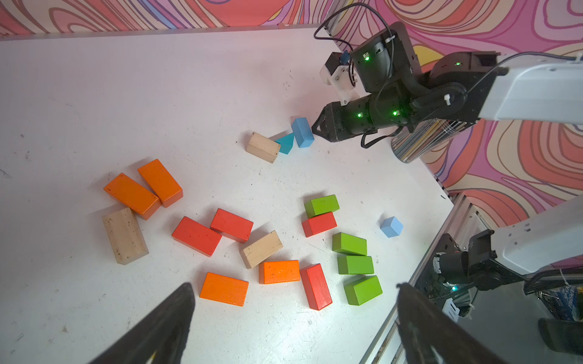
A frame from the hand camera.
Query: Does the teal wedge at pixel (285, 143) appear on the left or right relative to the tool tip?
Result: That's left.
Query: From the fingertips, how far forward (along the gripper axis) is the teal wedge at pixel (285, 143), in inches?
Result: 13.3 in more.
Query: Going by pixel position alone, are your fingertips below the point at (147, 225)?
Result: Yes.
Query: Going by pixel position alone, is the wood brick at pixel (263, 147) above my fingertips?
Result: Yes.
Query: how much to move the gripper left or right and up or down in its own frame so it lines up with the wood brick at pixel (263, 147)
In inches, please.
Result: To center the wood brick at pixel (263, 147) on the tool axis, the gripper moves 2.2 in left and 1.5 in down.
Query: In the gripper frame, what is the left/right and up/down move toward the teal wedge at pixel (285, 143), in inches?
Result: It's 0.5 in left and 1.6 in down in the gripper's frame.
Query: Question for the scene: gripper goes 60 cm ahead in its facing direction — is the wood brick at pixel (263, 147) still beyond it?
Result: no
